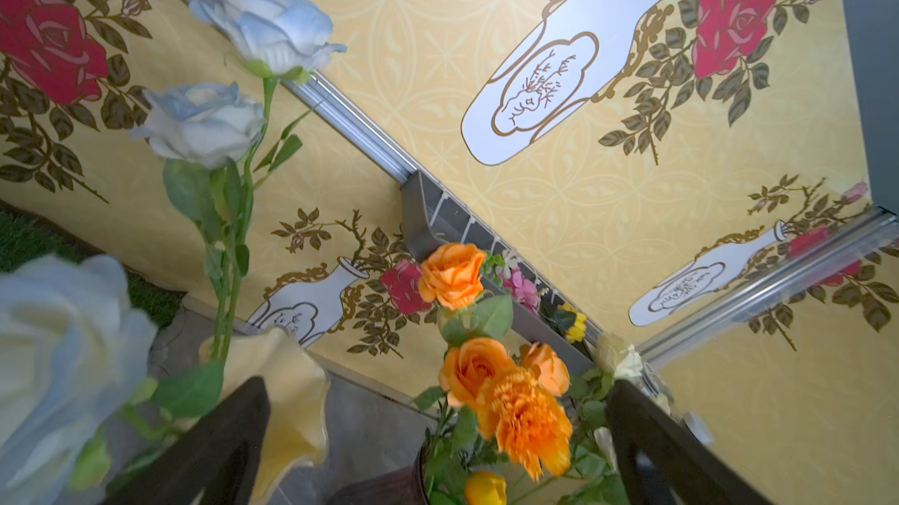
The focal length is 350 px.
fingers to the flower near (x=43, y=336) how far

12.8cm

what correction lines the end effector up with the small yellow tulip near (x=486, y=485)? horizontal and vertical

Right: 5.2cm, down: 29.1cm

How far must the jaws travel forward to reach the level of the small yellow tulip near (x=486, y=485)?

12.0cm

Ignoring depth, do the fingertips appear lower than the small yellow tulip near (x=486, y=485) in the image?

No

